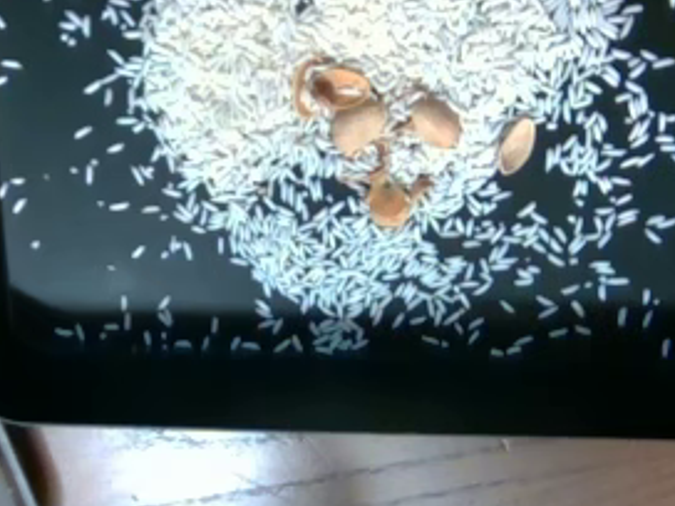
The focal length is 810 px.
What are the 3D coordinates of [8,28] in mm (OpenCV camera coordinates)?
(-105, -72, 249)

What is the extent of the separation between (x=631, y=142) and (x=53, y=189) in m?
0.190

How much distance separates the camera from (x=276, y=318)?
11.31 inches

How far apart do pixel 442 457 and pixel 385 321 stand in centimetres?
6.1

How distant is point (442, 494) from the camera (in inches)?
12.44

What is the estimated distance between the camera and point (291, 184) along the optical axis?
0.272m

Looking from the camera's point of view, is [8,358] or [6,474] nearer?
[8,358]

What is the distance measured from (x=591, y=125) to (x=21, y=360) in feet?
0.683

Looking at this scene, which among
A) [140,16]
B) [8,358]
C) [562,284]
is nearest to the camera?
[140,16]

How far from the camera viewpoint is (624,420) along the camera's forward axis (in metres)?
0.288

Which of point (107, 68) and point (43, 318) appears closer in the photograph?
point (107, 68)

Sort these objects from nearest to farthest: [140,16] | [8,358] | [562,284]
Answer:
1. [140,16]
2. [8,358]
3. [562,284]

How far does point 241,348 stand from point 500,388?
9.2 centimetres

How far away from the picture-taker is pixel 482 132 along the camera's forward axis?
272 millimetres

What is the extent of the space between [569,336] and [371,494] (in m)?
0.094

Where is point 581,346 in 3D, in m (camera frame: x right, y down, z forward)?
(0.085, 0.033, 0.300)

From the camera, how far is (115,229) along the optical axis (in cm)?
27.2

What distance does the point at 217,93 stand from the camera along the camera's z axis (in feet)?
0.853

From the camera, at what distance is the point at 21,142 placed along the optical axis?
0.260 m

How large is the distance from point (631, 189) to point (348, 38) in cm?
10.6

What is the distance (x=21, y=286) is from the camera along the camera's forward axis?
0.275 m

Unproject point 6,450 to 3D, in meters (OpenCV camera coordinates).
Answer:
(-0.126, 0.075, 0.289)
